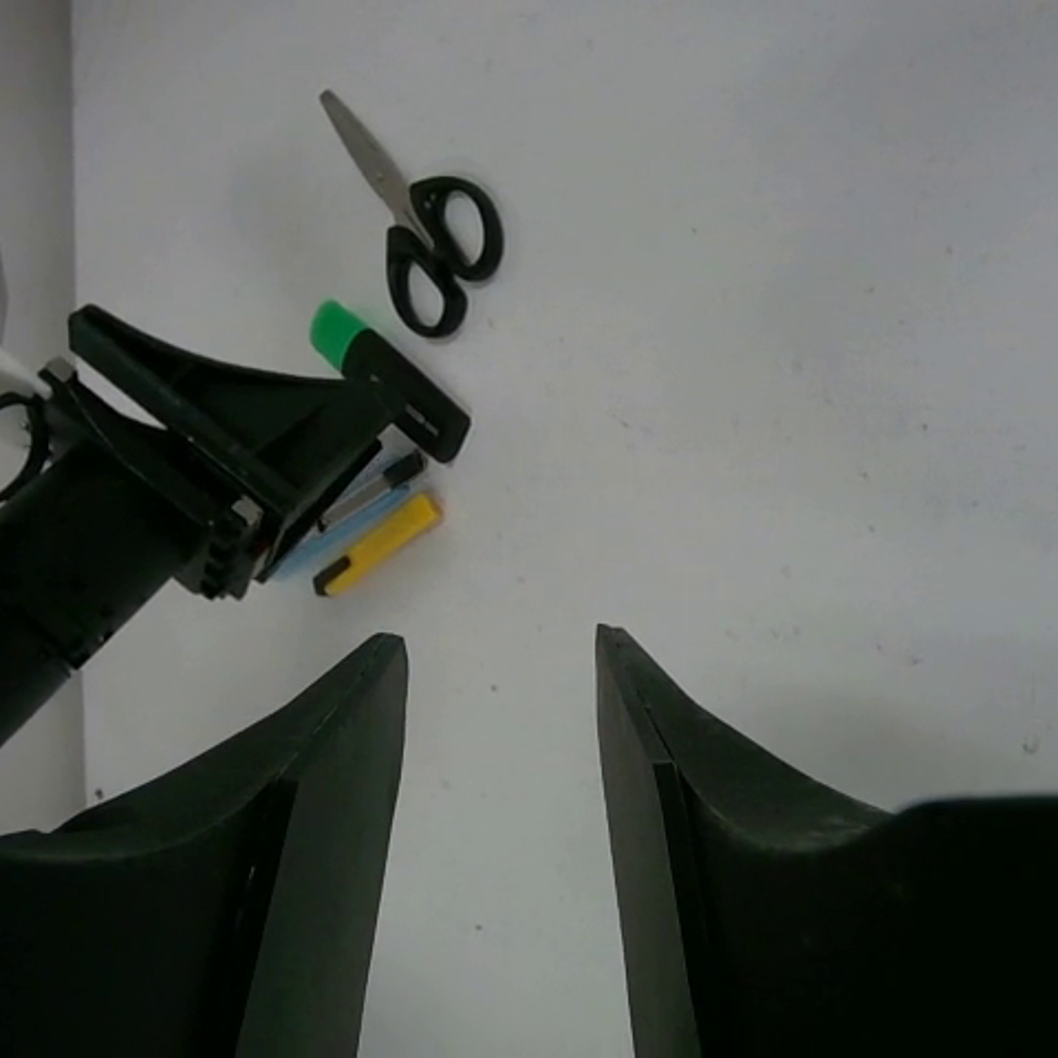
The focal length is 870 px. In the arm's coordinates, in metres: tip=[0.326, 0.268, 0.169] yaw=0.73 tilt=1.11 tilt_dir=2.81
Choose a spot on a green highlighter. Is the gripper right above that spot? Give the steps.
Green highlighter: at (435, 424)
Spot straight below the gripper: (857, 609)
Offset right in the picture ≈ -0.169 m
Offset up in the picture ≈ 0.071 m
Picture right, in the arm's axes = (cos(yaw), sin(yaw)) = (cos(0.73), sin(0.73)) = (0.745, 0.667)
Picture up, in the arm's axes = (-sin(yaw), cos(yaw)) = (-0.667, 0.745)
Move = offset right * picture right + offset up * picture up = -0.169 * (0.745, 0.667) + 0.071 * (-0.667, 0.745) = (-0.173, -0.060) m
Goal = tip + move = (0.326, 0.268) + (-0.173, -0.060) = (0.153, 0.208) m
Length of the move = sqrt((-0.173)^2 + (-0.060)^2) = 0.183 m
Lined up (within 0.02 m)? 0.183 >= 0.02, so no
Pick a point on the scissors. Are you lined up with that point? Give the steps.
Scissors: at (422, 243)
Spot straight below the gripper: (857, 609)
Offset right in the picture ≈ -0.175 m
Offset up in the picture ≈ 0.147 m
Picture right, in the arm's axes = (cos(yaw), sin(yaw)) = (cos(0.73), sin(0.73)) = (0.745, 0.667)
Picture up, in the arm's axes = (-sin(yaw), cos(yaw)) = (-0.667, 0.745)
Move = offset right * picture right + offset up * picture up = -0.175 * (0.745, 0.667) + 0.147 * (-0.667, 0.745) = (-0.228, -0.007) m
Goal = tip + move = (0.326, 0.268) + (-0.228, -0.007) = (0.098, 0.261) m
Length of the move = sqrt((-0.228)^2 + (-0.007)^2) = 0.228 m
Lined up (within 0.02 m)? 0.228 >= 0.02, so no
